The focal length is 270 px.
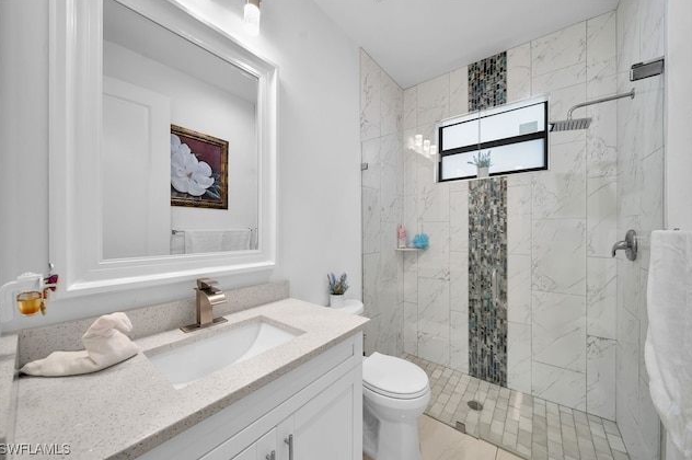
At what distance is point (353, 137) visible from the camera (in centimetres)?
198

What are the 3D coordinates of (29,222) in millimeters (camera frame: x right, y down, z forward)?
(-905, -20, 764)

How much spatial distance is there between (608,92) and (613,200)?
0.73 metres

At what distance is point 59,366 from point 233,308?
0.59 m

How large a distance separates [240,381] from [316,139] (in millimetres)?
1381

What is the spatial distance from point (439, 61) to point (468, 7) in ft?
1.80

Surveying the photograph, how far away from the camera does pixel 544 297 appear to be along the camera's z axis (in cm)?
198

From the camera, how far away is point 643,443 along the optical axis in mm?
1286

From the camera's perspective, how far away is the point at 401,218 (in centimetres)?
252

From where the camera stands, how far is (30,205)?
2.51 feet

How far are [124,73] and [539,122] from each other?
2.53 m

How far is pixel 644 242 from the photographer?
4.15 ft

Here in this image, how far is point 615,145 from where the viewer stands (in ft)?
5.74

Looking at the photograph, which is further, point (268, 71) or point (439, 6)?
point (439, 6)

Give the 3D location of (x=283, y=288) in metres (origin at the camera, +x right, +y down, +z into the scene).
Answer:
(-0.34, 0.31, 1.44)

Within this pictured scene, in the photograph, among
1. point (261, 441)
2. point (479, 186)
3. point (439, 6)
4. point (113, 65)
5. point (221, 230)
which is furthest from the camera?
point (479, 186)

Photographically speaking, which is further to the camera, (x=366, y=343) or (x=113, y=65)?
(x=366, y=343)

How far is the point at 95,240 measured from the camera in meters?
0.87

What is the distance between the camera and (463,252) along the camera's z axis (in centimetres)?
230

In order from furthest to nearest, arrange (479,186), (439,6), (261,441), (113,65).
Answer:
(479,186) > (439,6) > (113,65) > (261,441)

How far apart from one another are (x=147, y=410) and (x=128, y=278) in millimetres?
544

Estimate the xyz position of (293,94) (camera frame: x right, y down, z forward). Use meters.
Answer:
(-0.30, -0.77, 1.53)
